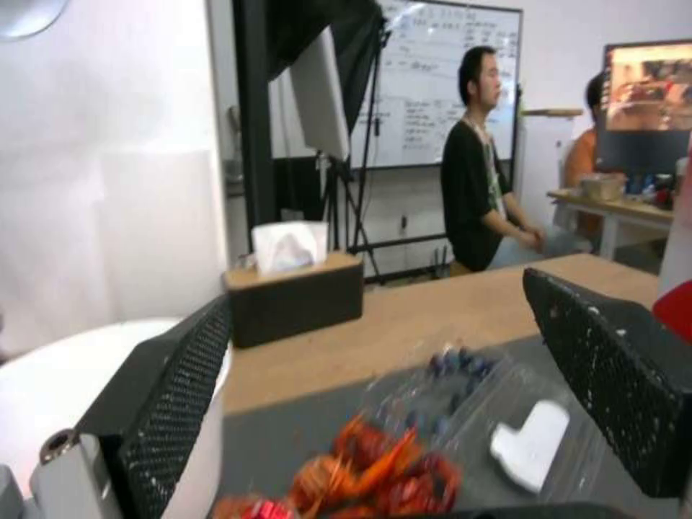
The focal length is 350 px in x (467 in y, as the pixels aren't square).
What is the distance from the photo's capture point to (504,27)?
2586mm

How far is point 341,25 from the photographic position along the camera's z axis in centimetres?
123.9

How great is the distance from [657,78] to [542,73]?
1.740 meters

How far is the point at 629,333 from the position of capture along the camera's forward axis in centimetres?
7.8

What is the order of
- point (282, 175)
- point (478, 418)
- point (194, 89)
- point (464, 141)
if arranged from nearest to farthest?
point (478, 418)
point (194, 89)
point (464, 141)
point (282, 175)

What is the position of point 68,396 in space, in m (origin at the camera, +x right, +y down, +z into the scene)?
(-0.280, 0.100, 0.348)

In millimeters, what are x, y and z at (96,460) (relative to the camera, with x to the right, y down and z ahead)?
(-46, 27, 64)

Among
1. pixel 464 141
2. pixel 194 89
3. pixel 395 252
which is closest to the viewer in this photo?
pixel 194 89

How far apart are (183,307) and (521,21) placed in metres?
2.957

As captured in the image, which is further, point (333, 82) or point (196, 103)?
point (333, 82)

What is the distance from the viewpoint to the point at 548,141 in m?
2.704

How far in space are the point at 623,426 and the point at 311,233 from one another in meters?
0.543

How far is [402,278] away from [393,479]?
8.908ft

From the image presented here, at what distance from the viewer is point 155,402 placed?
75 mm

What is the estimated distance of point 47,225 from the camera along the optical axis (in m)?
0.517

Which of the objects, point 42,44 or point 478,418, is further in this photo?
point 42,44

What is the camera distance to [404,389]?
1.390 feet

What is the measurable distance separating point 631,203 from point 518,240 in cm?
47.3

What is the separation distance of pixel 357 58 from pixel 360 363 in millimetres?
1026

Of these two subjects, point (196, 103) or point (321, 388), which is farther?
point (196, 103)

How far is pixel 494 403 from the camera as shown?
15.41 inches

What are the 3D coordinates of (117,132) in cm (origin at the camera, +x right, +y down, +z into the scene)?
(-34.4, -14.9, 52.0)

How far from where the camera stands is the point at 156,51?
513mm
